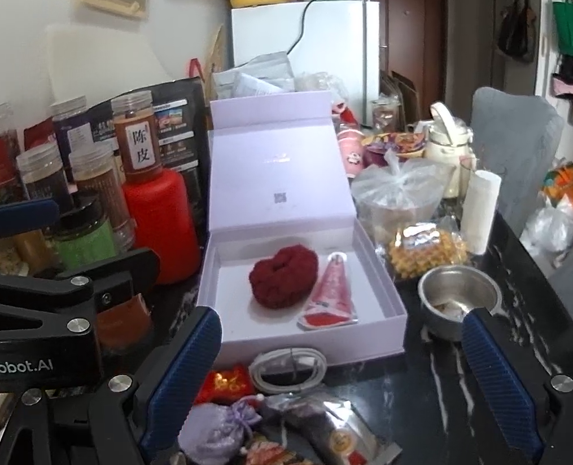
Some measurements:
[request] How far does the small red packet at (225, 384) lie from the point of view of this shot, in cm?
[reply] 31.1 cm
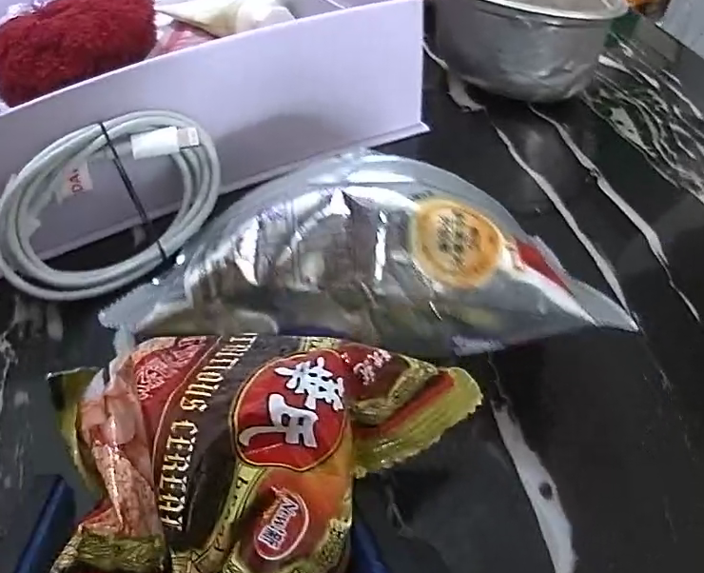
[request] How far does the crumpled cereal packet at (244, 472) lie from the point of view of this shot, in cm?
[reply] 8.9 cm
